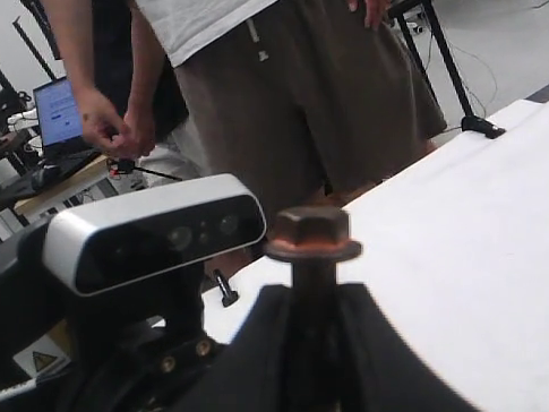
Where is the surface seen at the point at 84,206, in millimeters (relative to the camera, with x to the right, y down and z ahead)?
(-64, 0, 193)

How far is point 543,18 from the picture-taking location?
9.640 ft

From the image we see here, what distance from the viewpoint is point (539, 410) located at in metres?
0.382

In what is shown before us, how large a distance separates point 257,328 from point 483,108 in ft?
8.326

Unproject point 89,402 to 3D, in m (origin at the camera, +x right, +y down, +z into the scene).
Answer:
(-0.064, 0.068, 0.204)

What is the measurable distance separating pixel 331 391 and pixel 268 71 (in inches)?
32.95

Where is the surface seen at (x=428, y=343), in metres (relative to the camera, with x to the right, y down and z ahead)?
(0.133, 0.119, 0.481)

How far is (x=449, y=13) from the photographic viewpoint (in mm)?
3874

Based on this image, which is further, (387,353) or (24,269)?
(24,269)

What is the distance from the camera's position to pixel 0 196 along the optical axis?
2031mm

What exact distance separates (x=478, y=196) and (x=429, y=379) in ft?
1.905

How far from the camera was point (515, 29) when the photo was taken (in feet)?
9.881

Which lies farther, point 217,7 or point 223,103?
point 223,103

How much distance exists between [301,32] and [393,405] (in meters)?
0.868

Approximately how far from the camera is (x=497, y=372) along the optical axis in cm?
42.3

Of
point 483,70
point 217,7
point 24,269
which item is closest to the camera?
point 24,269

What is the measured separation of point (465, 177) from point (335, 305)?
60.5 cm

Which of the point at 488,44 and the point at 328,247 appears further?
the point at 488,44

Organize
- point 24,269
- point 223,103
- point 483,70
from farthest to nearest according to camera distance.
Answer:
point 483,70
point 223,103
point 24,269

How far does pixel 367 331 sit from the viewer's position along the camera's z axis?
95mm

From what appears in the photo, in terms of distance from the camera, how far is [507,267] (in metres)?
0.507

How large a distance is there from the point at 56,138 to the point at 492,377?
1806 millimetres

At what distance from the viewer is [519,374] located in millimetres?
413
